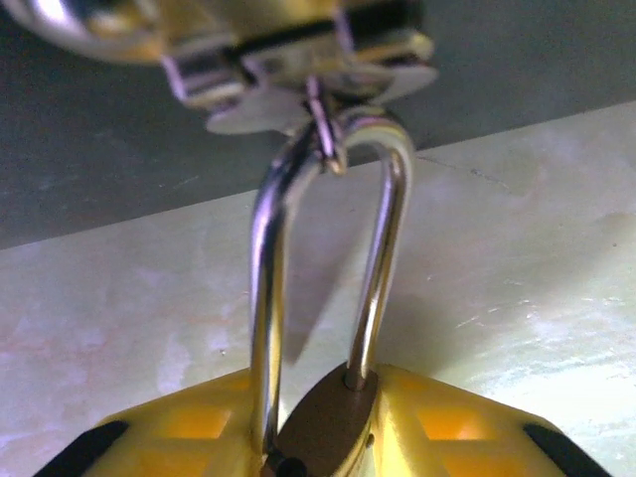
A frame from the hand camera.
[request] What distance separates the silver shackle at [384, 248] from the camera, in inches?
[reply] Roughly 3.4 in from the viewpoint.
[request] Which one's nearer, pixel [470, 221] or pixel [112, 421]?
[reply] The nearer one is pixel [112, 421].
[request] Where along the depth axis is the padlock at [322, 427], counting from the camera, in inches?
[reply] 3.0 in, roughly.
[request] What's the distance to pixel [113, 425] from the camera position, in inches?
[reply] It's about 2.5 in away.
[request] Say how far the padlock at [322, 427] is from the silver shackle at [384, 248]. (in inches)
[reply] About 1.5 in, straight-line.
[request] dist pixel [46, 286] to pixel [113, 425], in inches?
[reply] That's roughly 2.4 in.
